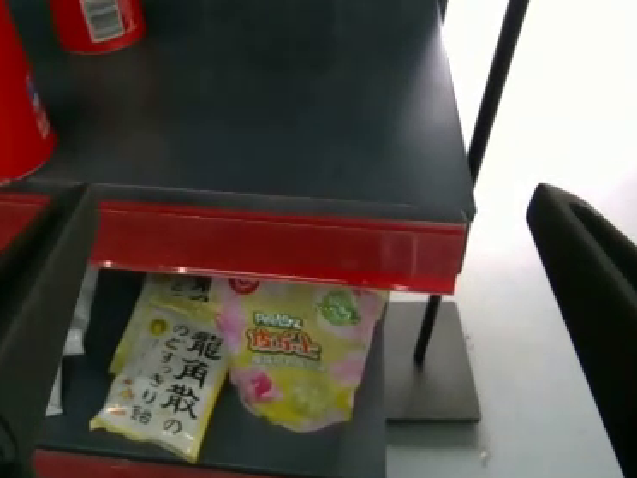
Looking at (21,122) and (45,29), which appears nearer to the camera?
(21,122)

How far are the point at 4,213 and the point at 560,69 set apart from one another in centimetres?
208.6

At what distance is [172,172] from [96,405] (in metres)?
0.445

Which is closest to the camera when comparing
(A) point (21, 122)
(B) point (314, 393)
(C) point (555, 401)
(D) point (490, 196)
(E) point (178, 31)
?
(A) point (21, 122)

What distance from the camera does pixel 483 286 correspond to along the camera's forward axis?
4.689 feet

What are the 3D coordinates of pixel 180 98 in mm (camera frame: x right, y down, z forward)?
(-91, -93, 362)

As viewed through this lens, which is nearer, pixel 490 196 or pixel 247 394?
pixel 247 394

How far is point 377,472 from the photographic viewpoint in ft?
2.015

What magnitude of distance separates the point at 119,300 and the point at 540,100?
5.382ft

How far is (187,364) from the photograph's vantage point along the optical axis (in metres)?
0.661

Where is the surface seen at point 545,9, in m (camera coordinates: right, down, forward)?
(0.880, -0.899, 2.255)

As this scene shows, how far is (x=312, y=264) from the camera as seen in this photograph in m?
0.305

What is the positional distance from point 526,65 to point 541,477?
4.638 ft

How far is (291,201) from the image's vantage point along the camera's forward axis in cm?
29.6

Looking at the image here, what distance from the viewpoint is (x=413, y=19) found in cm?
44.3

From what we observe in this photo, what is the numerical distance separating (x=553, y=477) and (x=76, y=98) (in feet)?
3.797

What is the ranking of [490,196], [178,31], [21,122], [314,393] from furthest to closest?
[490,196], [314,393], [178,31], [21,122]

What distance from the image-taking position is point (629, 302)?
9.5 cm

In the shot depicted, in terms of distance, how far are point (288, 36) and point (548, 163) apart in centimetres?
150.1

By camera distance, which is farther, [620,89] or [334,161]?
[620,89]

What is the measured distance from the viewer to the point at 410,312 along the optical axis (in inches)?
51.71

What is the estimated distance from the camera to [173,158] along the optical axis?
0.318 metres

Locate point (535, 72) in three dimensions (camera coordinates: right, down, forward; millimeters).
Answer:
(747, -579, 2011)
